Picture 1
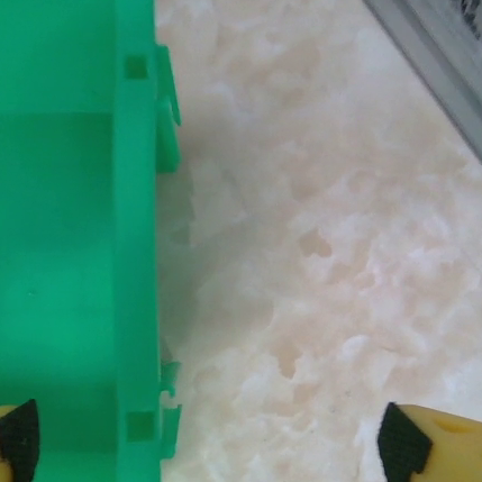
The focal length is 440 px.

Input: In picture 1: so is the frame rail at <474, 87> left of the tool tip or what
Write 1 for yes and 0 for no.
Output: 0
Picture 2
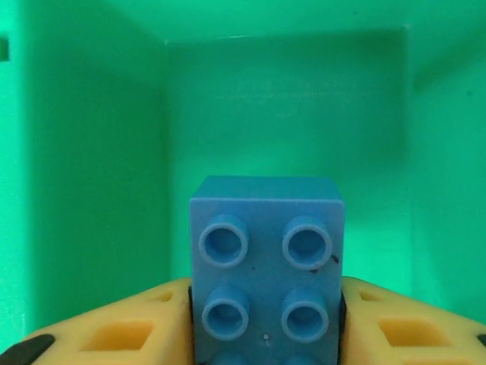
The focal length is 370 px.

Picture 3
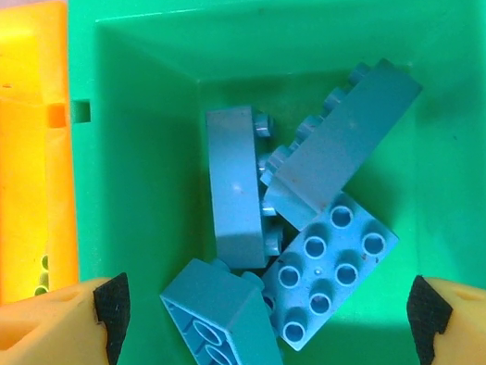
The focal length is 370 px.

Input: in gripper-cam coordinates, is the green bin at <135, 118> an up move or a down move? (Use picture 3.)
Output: up
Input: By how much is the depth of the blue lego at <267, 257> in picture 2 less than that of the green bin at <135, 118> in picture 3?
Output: 49 millimeters
